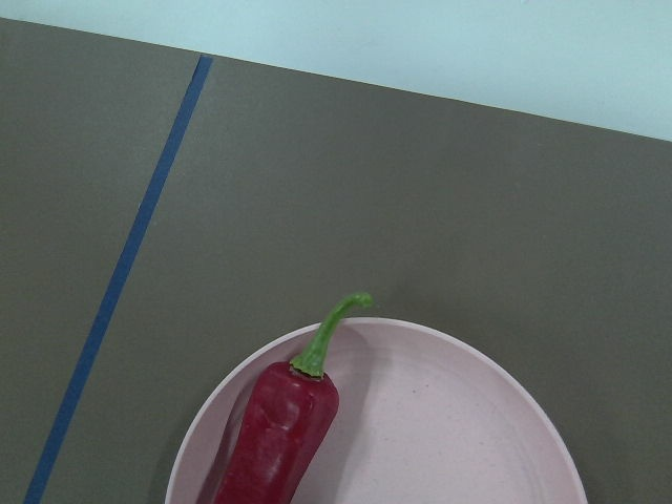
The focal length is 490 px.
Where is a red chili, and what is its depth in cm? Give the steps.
Pixel: (292, 404)
Opposite edges: (255, 385), (334, 415)
Apparent span = √((334 − 255)² + (415 − 385)²) = 85 px
Physical span ≈ 4.2 cm
Distance = focal length × physical span ÷ apparent span = 490 × 4.2 ÷ 85 = 24.2 cm
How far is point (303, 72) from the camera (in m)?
0.323
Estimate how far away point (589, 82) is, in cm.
35.3
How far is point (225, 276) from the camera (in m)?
0.300
